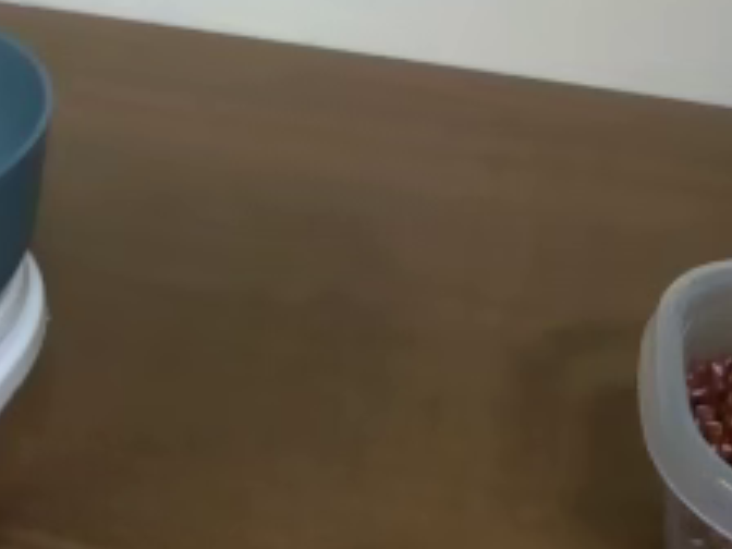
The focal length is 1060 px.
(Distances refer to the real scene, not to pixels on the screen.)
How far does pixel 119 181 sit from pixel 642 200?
247mm

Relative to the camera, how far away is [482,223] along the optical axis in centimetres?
48.1

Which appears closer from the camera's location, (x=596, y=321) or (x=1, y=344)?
(x=1, y=344)

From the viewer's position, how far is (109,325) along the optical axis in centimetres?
40.8

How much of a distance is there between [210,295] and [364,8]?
0.260 m

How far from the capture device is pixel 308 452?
14.07 inches

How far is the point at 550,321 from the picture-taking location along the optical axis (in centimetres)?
42.5

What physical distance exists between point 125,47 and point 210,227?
203 millimetres

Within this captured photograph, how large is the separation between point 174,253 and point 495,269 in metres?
0.135

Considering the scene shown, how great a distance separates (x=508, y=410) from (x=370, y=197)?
151mm

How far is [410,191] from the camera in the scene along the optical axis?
1.649ft

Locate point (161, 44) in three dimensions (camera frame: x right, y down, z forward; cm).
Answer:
(-12.1, -13.8, 62.8)

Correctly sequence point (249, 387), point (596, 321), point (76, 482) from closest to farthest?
point (76, 482)
point (249, 387)
point (596, 321)

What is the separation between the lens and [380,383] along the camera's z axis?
0.387 meters

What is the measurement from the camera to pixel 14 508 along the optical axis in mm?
332

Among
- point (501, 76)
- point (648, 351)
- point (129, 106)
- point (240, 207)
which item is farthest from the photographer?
point (501, 76)

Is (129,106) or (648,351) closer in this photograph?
(648,351)

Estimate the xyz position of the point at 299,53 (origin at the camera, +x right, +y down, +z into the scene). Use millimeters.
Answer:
(-39, -132, 626)

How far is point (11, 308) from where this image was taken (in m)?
0.351

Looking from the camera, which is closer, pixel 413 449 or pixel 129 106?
pixel 413 449

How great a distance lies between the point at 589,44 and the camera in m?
0.600

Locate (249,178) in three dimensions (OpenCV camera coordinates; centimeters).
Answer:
(-5.4, -4.6, 50.3)

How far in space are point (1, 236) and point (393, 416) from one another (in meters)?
0.144
